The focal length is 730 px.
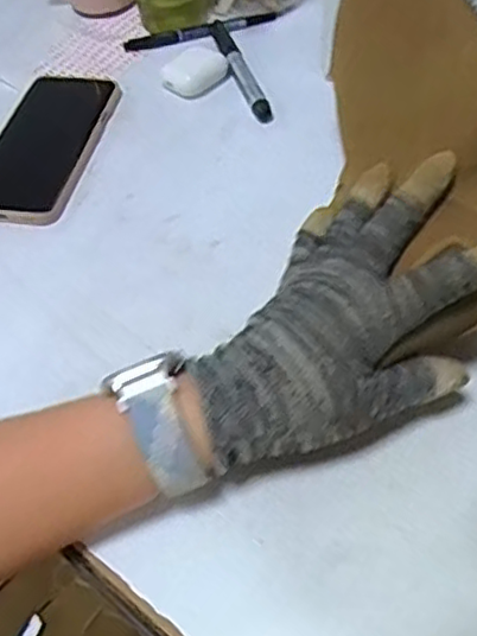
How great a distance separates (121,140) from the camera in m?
0.581

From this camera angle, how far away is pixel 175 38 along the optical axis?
0.654 meters

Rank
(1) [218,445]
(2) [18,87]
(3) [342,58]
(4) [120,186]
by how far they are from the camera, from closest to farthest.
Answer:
1. (1) [218,445]
2. (3) [342,58]
3. (4) [120,186]
4. (2) [18,87]

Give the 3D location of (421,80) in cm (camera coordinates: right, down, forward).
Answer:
(9.7, -12.6, 37.8)

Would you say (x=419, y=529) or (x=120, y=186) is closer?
(x=419, y=529)

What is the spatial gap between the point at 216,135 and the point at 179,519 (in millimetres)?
314

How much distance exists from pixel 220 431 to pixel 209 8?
1.614 ft

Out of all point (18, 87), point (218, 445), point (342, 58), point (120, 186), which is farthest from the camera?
point (18, 87)

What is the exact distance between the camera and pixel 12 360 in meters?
0.464

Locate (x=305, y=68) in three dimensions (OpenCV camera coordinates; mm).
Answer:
(58, -215, 616)

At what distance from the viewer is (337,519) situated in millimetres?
378

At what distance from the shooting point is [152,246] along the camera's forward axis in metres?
0.513

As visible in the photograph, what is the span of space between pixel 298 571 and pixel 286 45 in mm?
458

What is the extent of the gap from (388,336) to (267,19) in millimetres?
432

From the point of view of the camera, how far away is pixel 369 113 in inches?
16.78

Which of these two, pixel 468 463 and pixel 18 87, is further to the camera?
pixel 18 87

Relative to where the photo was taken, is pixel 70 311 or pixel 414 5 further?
pixel 70 311

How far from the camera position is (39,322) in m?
0.479

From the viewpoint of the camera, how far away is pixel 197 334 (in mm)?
467

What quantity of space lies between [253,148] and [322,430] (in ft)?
0.921

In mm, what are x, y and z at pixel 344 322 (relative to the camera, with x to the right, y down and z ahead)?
(51, 2, 351)

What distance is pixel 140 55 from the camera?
2.161 ft

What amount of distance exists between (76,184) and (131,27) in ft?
0.724
